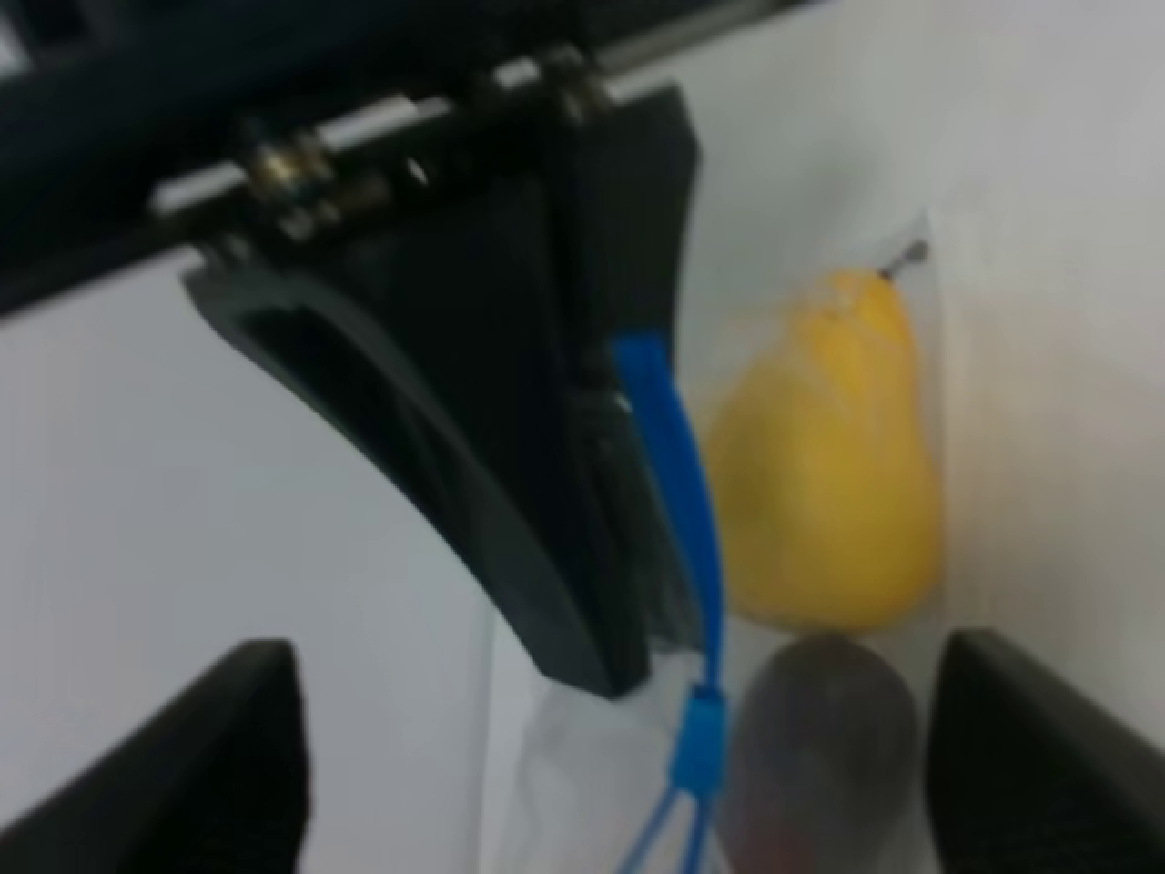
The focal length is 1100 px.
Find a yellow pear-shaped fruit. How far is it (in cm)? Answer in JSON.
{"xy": [827, 474], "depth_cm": 24.1}
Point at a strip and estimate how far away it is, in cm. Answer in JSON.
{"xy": [676, 508], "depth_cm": 12.9}
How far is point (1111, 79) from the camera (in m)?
0.27
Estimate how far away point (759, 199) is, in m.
0.33
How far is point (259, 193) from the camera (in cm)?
11.2
